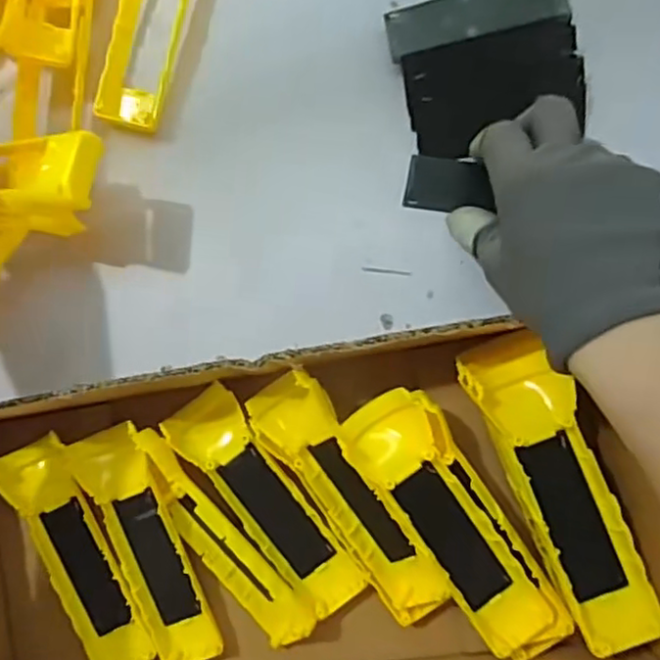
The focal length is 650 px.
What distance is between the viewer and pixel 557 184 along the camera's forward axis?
321 mm

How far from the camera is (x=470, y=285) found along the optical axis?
39.7 centimetres

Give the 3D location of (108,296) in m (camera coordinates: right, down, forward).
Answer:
(-0.148, -0.022, 0.417)

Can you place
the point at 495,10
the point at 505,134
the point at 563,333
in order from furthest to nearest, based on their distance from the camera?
the point at 495,10
the point at 505,134
the point at 563,333

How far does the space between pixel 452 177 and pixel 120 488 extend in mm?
287

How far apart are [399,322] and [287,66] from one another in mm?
176

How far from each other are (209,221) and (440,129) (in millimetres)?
150

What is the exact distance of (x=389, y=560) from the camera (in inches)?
16.28

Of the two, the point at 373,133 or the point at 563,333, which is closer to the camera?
the point at 563,333

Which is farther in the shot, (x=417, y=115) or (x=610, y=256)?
(x=417, y=115)

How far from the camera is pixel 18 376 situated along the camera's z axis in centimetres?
42.1

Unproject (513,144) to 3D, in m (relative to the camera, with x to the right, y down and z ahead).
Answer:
(0.090, -0.092, 0.348)

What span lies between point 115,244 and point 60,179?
0.282ft

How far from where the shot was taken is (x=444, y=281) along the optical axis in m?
0.40

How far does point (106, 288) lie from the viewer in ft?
1.37

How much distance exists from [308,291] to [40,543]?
24.5 cm

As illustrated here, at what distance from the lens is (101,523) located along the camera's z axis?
406 mm

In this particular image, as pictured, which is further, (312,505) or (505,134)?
(312,505)

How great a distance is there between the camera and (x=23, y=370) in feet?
1.38

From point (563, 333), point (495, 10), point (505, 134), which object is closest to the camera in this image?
point (563, 333)

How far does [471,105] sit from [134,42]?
8.59 inches

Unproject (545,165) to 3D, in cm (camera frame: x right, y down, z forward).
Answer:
(9.9, -7.6, 32.5)

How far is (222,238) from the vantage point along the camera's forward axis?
16.32 inches
